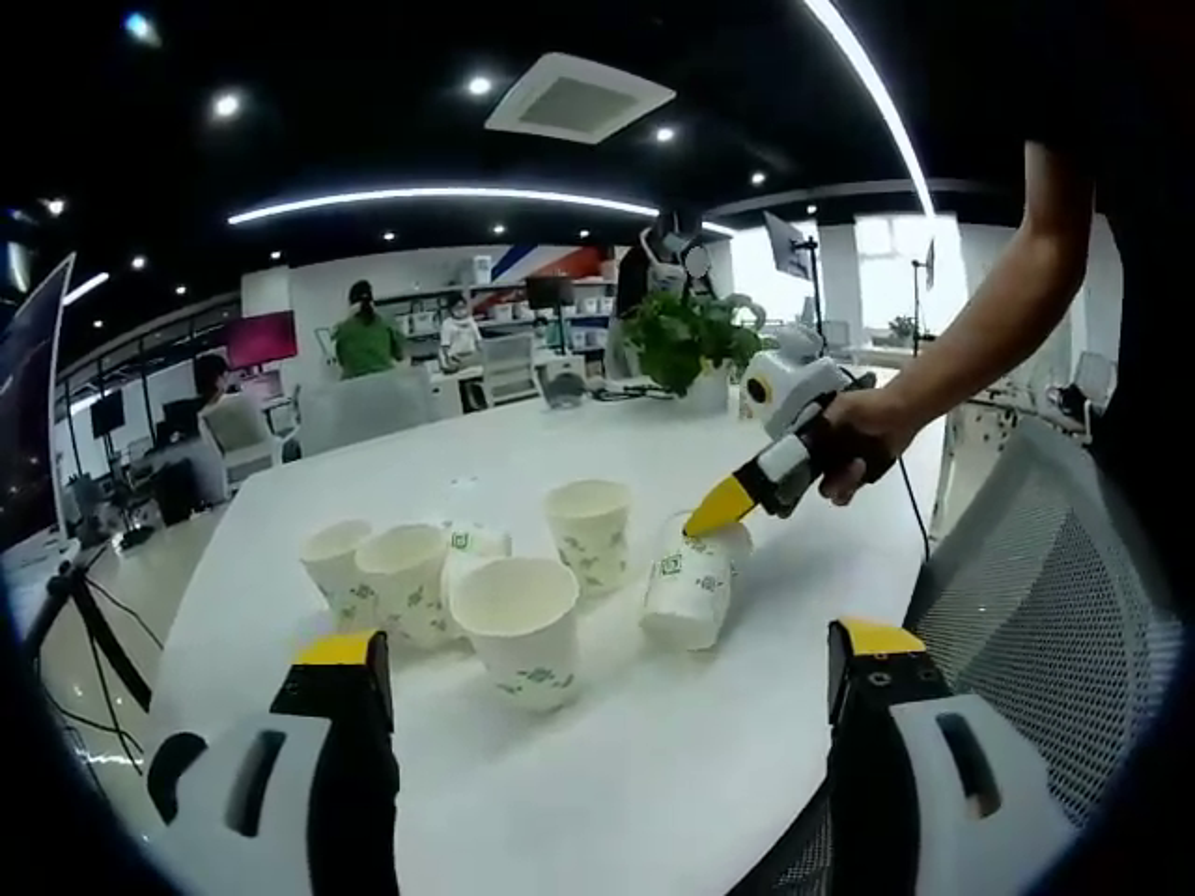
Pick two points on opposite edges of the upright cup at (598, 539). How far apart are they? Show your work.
Actual size ≈ 5.8 cm
Edge pixels: (553, 539), (626, 539)
Size in pixels = 626 - 553 = 73 px
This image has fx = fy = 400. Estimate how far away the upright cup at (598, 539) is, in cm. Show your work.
Depth = focal length * actual size / size in pixels = 400 * 5.8 / 73 = 31.8 cm
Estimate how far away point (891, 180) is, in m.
3.081
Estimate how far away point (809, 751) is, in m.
0.149
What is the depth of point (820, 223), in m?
4.676
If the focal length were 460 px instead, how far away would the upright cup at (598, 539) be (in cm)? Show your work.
Depth = focal length * actual size / size in pixels = 460 * 5.8 / 73 = 36.5 cm
